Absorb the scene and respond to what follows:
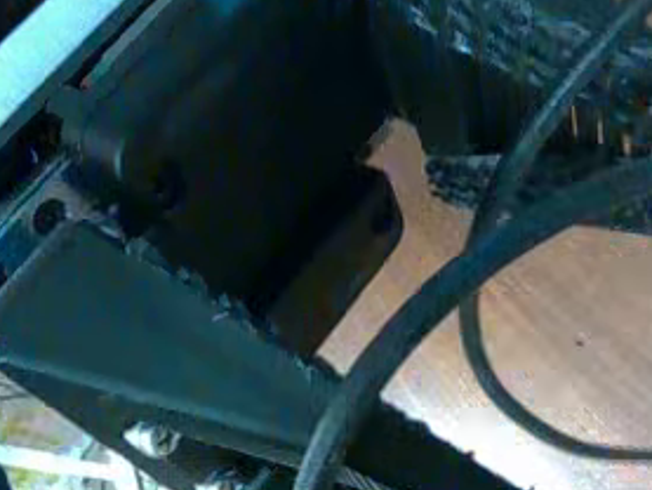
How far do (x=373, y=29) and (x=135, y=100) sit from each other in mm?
45

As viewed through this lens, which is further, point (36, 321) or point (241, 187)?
point (241, 187)

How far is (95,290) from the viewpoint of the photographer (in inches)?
3.71

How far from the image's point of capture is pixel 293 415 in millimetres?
89

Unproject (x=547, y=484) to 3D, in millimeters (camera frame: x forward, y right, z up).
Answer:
(478, 140, -152)

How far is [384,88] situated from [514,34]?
0.121ft

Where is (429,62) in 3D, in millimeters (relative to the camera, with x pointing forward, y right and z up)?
(127, 17, 29)

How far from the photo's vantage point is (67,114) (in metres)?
0.111

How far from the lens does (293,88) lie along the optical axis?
127mm

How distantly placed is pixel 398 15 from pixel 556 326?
428mm

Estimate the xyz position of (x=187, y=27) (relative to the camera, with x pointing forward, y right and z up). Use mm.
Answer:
(115, -21, 32)

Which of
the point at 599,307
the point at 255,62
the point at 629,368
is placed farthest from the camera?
the point at 599,307

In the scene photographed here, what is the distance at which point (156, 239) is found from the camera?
0.117m

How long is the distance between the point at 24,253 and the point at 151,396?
0.116 feet

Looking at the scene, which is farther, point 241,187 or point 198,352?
point 241,187

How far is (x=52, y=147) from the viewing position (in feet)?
0.379

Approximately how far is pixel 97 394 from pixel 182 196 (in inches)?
1.49

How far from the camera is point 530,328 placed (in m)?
0.532

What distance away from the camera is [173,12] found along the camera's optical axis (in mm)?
117

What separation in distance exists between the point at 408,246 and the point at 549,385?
0.193 m

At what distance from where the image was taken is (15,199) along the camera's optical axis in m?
0.113

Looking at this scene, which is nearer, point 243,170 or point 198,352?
point 198,352

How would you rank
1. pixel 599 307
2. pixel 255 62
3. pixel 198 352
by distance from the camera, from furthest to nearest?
pixel 599 307 > pixel 255 62 > pixel 198 352
